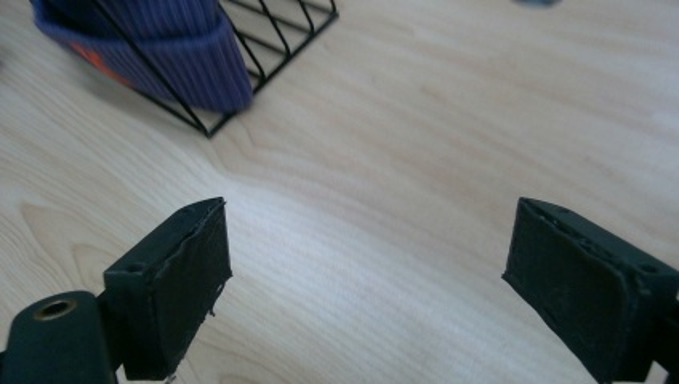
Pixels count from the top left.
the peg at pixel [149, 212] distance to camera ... No peg in view.
rack position in the image ... [273, 40]
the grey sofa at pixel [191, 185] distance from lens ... Not in the image.
